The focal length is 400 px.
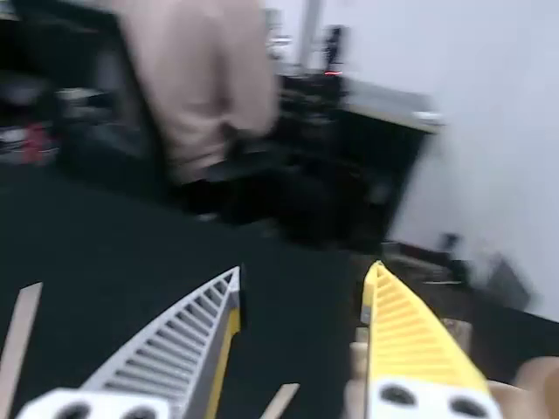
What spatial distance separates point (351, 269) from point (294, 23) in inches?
63.47

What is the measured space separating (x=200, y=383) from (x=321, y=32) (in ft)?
6.506

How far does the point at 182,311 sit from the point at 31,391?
11.09 inches

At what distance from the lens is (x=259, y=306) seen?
0.429 meters

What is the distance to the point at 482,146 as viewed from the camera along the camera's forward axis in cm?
165.0

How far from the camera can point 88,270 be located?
0.421m

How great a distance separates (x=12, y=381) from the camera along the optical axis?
1.003 feet

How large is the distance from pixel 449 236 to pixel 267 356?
1591 millimetres

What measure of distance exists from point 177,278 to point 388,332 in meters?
0.371

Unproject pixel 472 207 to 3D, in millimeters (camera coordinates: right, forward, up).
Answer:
(856, 1681, -12)

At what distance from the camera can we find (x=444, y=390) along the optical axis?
7.4 centimetres

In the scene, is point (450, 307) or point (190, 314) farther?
point (450, 307)

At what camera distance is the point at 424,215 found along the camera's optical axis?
1.801 meters

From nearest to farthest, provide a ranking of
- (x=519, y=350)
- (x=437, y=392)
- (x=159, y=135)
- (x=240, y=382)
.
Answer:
(x=437, y=392), (x=240, y=382), (x=519, y=350), (x=159, y=135)

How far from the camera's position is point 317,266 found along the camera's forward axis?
50.8cm

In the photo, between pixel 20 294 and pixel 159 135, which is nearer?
pixel 20 294

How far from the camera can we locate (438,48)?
1.765 m

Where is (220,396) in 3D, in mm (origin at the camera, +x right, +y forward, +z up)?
(-41, 332, -160)

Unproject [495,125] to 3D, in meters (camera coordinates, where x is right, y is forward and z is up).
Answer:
(0.905, 1.600, 0.317)

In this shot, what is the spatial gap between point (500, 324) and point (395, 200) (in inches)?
46.45

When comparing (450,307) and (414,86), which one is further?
(414,86)

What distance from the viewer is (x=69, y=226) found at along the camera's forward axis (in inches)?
18.59

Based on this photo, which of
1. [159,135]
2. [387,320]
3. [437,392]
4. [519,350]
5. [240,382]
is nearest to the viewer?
[437,392]
